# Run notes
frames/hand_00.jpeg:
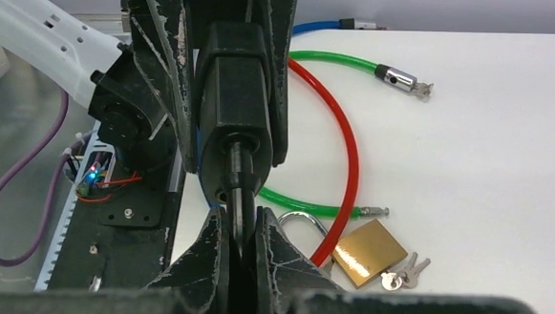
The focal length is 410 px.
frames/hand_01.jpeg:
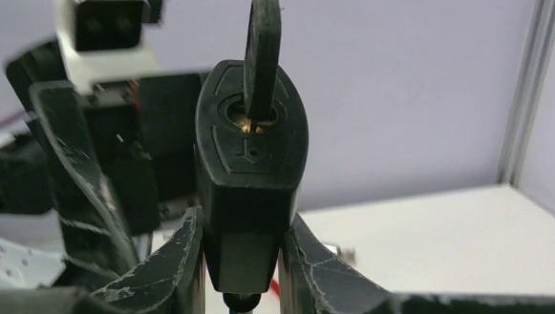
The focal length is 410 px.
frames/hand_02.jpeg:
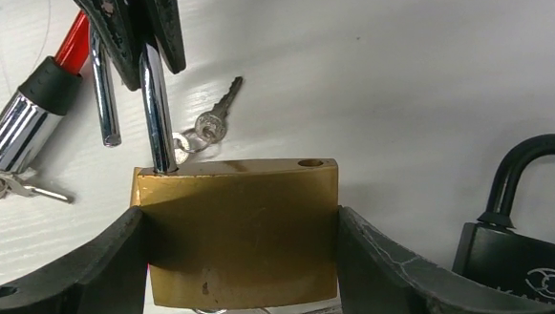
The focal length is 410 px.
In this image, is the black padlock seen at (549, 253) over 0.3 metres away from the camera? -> No
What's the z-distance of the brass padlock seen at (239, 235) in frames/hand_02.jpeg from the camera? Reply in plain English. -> 0.131 metres.
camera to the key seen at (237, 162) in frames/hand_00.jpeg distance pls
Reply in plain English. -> 0.130 metres or so.
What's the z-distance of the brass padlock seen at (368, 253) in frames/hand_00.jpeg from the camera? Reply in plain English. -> Looks like 0.427 metres.
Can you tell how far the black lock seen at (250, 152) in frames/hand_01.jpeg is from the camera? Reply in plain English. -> It's roughly 0.099 metres from the lens.
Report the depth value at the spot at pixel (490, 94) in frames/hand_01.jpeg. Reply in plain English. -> Close to 0.796 metres.
